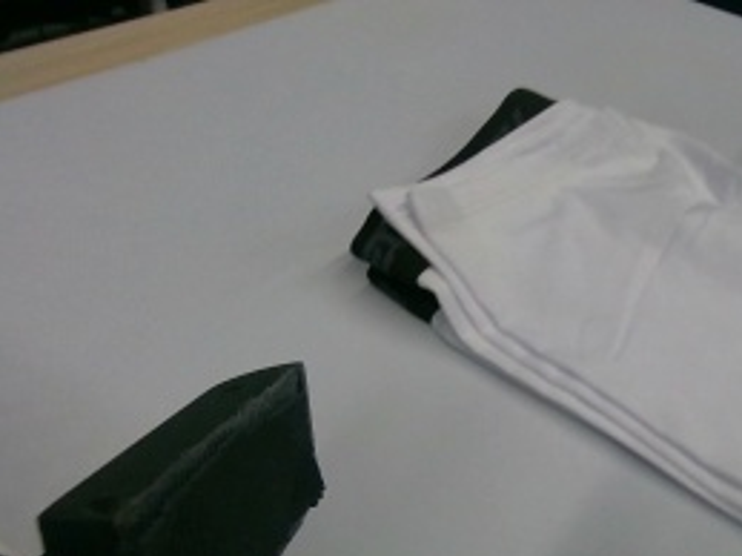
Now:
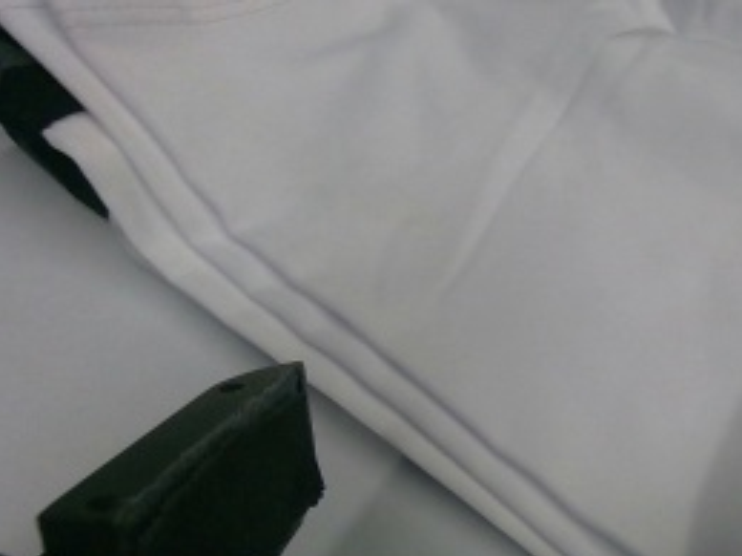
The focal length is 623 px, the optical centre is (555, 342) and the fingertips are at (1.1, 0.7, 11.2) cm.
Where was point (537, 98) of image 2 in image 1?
[645, 250]
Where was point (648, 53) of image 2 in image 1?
[708, 220]
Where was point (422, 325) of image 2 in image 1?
[608, 374]
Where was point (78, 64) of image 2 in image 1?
[426, 243]
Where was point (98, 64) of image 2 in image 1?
[435, 243]
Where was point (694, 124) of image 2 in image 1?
[739, 261]
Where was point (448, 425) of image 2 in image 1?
[634, 424]
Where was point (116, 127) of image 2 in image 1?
[447, 275]
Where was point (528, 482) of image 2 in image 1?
[677, 450]
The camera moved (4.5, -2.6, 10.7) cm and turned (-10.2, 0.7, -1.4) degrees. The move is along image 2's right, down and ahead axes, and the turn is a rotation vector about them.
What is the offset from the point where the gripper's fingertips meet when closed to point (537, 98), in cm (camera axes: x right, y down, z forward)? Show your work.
Match in image 1: (645, 250)
Lens distortion: small
Corrected for the turn = (645, 250) rotated by (10.2, -0.7, 1.4) degrees = (645, 135)
Parallax in x = 645 − 537 = 108 px
Pixels from centre = 645 − 555 = 90 px
Depth = (focal length × move right − pixels from centre × move ahead) ÷ parallax = (623 × 4.5 − 90 × 10.7) ÷ 108 = (2803.5 − 963) ÷ 108 = 1840.5 ÷ 108 = 17.0 cm
Right of the camera = (x − centre x) × depth ÷ focal length = (537 − 555) × 17.0 ÷ 623 = -0.5 cm
Down from the camera = (y − centre y) × depth ÷ focal length = (98 − 342) × 17.0 ÷ 623 = -6.7 cm
Offset = (right, down, depth) − fingertips = (-0.5, -6.7, 17.0) − (1.1, 0.7, 11.2) = (-1.6, -7.4, 5.8) cm
Between the fingers? no
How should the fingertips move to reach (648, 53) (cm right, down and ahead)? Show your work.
Match in image 1: (708, 220)
Lens distortion: small
Corrected for the turn = (708, 220) rotated by (10.2, -0.7, 1.4) degrees = (712, 104)
Parallax in x = 712 − 648 = 64 px
Pixels from centre = 712 − 555 = 157 px
Depth = (focal length × move right − pixels from centre × move ahead) ÷ parallax = (623 × 4.5 − 157 × 10.7) ÷ 64 = (2803.5 − 1679.9) ÷ 64 = 1123.6 ÷ 64 = 17.6 cm
Right of the camera = (x − centre x) × depth ÷ focal length = (648 − 555) × 17.6 ÷ 623 = 2.6 cm
Down from the camera = (y − centre y) × depth ÷ focal length = (53 − 342) × 17.6 ÷ 623 = -8.2 cm
Offset = (right, down, depth) − fingertips = (2.6, -8.2, 17.6) − (1.1, 0.7, 11.2) = (1.5, -8.9, 6.4) cm
Between the fingers? no
